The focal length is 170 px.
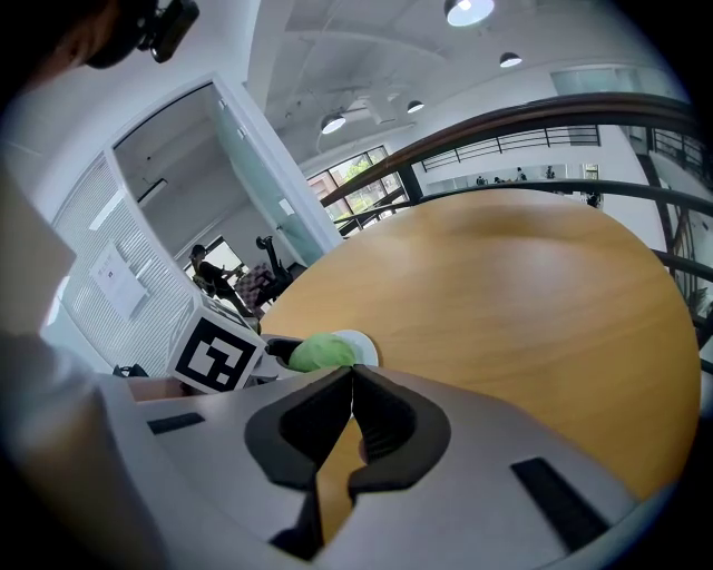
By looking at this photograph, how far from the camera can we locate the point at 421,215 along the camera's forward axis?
0.53m

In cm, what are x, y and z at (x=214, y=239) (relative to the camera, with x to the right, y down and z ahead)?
(-308.6, -92.7, 299.4)

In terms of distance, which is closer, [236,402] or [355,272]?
[236,402]

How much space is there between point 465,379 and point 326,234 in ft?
4.06

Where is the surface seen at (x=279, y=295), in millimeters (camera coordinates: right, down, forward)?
(-1051, 185, 2195)

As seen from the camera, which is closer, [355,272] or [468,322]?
[468,322]

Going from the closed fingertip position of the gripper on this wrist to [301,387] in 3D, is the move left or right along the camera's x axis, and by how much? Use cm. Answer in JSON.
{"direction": "left", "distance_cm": 1.8}

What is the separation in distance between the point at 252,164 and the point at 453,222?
153.9 cm

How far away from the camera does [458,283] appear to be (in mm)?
238

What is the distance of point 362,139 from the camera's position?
4166 mm

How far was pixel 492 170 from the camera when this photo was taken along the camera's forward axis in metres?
3.57

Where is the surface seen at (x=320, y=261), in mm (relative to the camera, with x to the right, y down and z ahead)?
(-154, -93, 724)

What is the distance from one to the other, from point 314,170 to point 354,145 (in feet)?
5.17

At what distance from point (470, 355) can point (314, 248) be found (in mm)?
1369

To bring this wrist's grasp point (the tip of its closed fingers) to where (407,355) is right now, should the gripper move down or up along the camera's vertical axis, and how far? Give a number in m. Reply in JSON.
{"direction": "down", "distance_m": 0.040}

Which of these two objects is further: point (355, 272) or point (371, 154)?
point (371, 154)

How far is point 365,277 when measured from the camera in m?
0.40

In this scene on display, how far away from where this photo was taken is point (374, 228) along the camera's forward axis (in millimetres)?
672

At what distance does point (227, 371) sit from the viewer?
0.345 feet

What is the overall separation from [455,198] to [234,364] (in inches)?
27.09

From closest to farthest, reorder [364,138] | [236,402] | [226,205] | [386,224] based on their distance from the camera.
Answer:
[236,402], [386,224], [226,205], [364,138]

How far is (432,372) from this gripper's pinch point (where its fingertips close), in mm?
119

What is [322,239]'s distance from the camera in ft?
4.05

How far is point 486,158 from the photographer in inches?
139.77

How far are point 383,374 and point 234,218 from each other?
4307 mm

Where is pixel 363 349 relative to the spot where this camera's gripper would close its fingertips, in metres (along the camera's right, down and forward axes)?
(0.019, 0.044, 0.127)

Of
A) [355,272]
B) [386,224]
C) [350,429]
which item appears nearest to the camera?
[350,429]
